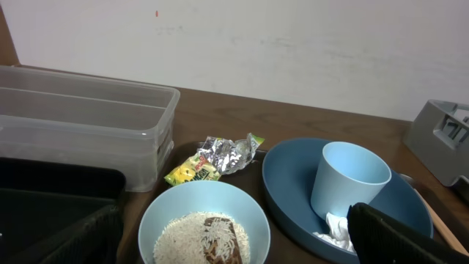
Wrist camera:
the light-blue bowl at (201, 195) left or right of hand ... left
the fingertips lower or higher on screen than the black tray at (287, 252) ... higher
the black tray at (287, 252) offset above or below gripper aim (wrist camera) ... 16.2 cm down
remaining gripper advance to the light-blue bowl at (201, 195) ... 14.4 cm
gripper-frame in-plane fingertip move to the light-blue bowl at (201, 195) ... 4.0 cm left; 11.4 cm down
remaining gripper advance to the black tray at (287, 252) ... 10.5 cm
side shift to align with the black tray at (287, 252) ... 5.7 cm right
